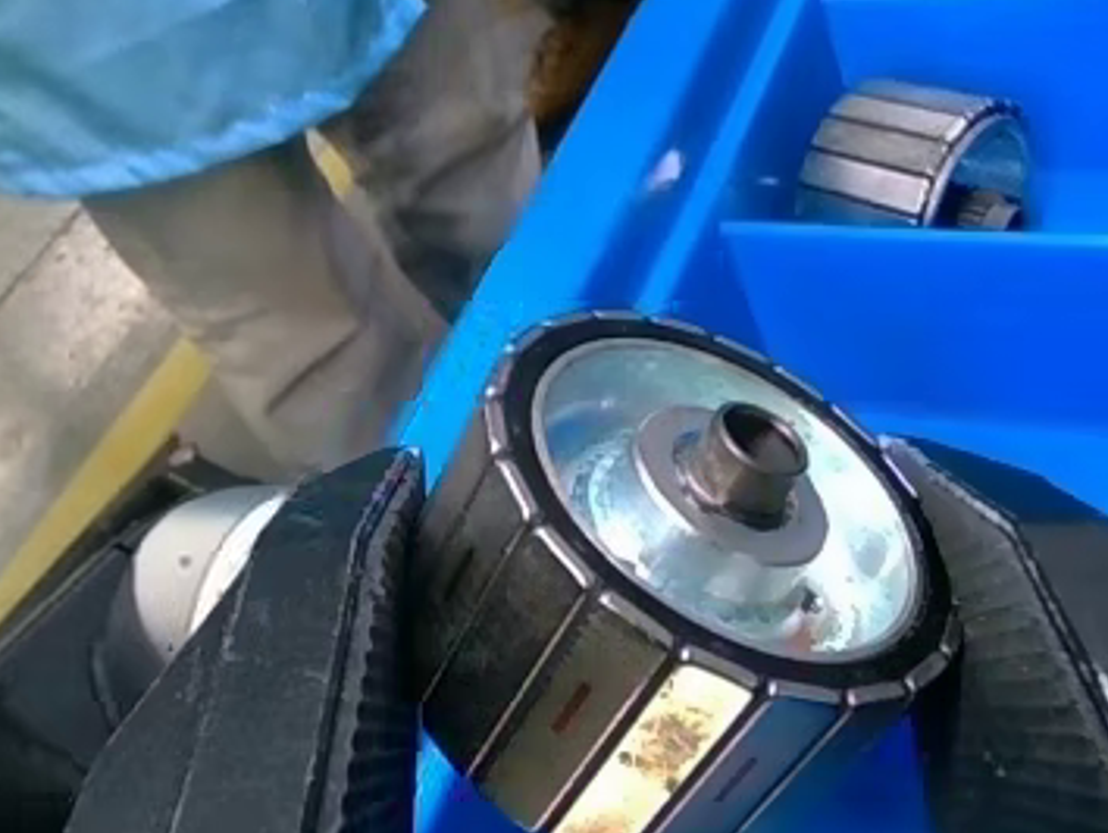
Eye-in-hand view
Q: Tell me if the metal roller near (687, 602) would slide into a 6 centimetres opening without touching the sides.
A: yes
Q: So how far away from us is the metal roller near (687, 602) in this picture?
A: 7.5 centimetres
